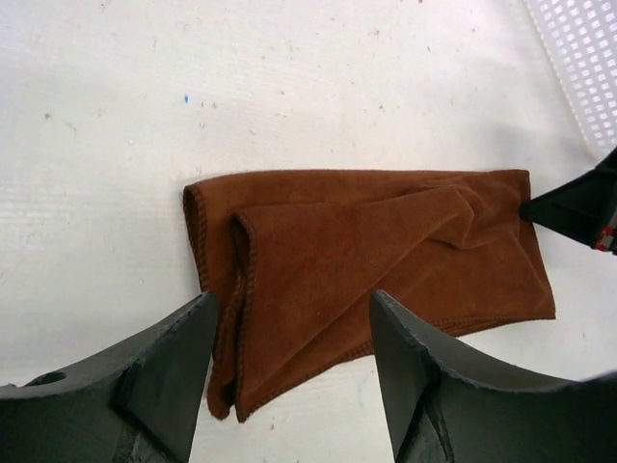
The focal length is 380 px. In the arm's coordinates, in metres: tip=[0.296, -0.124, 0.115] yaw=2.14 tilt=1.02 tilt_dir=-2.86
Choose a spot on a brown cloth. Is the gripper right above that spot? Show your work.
Brown cloth: pixel (294, 246)
Going straight down, the gripper lands at: (238, 290)
Error right in the picture ≈ 0.036 m
Error up in the picture ≈ 0.028 m
Picture right, in the arm's axes = (cos(yaw), sin(yaw)) = (cos(2.14), sin(2.14)) = (-0.539, 0.842)
Picture up, in the arm's axes = (-sin(yaw), cos(yaw)) = (-0.842, -0.539)
Move = error right * picture right + error up * picture up = 0.036 * (-0.539, 0.842) + 0.028 * (-0.842, -0.539) = (-0.043, 0.015) m
New position = tip + move = (0.296, -0.124) + (-0.043, 0.015) = (0.253, -0.109) m
Distance to move = sqrt((-0.043)^2 + 0.015^2) = 0.046 m
Lined up (within 0.02 m)? 0.046 >= 0.02, so no
